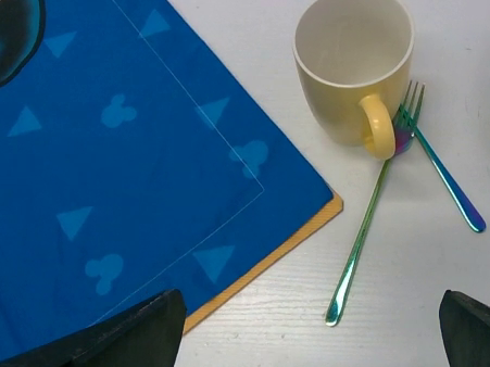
Prompt: Assuming the iridescent fork at (461, 195) stays put, should the cream mug at (351, 62) be carried down or up in the picture to reach it?
Response: down

Prompt: To line up sideways with the iridescent fork at (461, 195), should the gripper move to the left or to the right?
Response: right

Prompt: In what sideways direction, relative to this photo, does the cream mug at (351, 62) have to be moved to line up with the gripper?
Response: left

